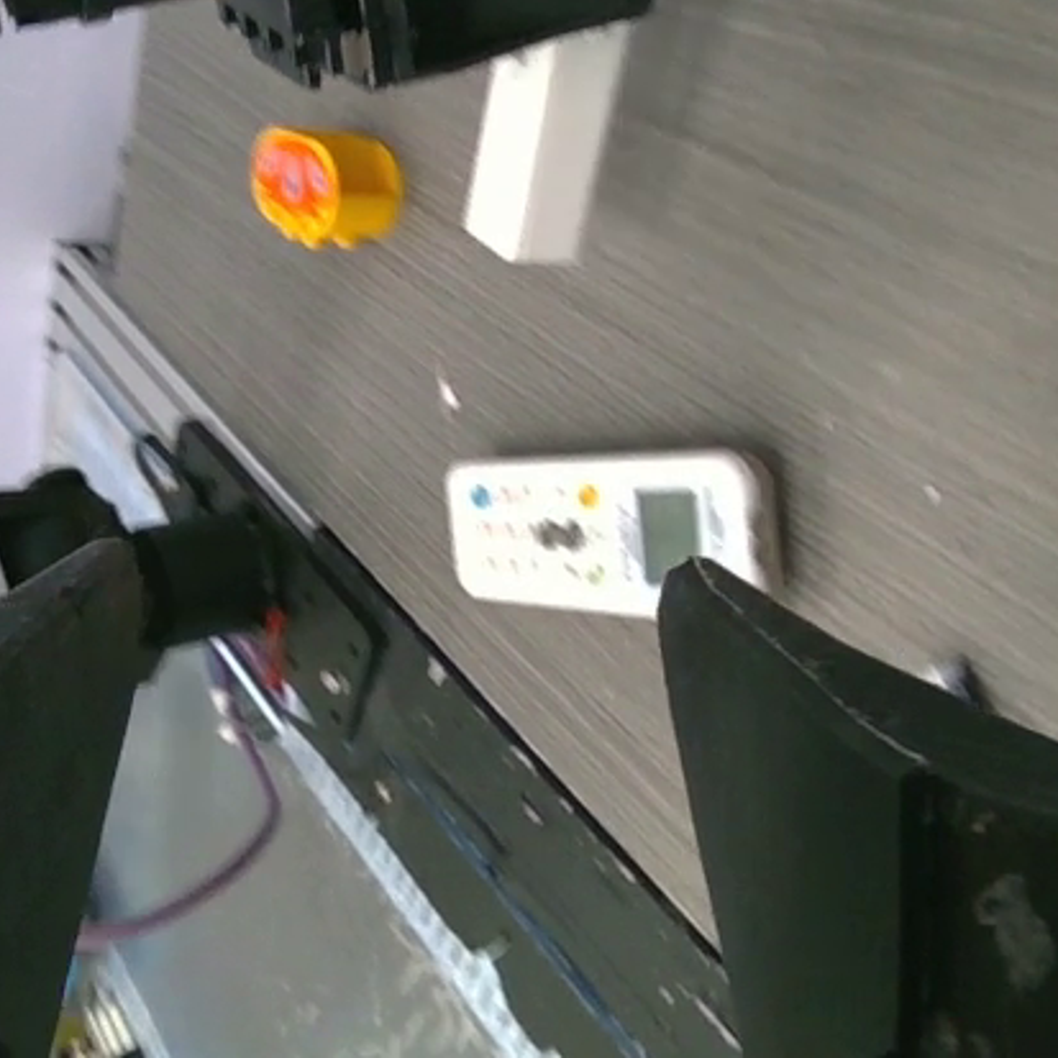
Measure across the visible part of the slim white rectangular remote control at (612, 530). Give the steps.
Actual size: about 4.9 cm
Opposite edges: (609, 457), (616, 613)
Size in the image = sqrt((616 - 609)^2 + (613 - 457)^2) = 156 px
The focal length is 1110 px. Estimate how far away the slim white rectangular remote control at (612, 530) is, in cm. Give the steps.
Distance from the camera = focal length * actual size / size in the image = 1110 * 4.9 / 156 = 34.9 cm
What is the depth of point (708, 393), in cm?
33.6
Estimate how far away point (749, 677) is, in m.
0.110
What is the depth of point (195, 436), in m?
0.599
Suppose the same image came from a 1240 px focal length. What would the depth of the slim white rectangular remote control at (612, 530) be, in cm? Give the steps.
Distance from the camera = focal length * actual size / size in the image = 1240 * 4.9 / 156 = 38.9 cm
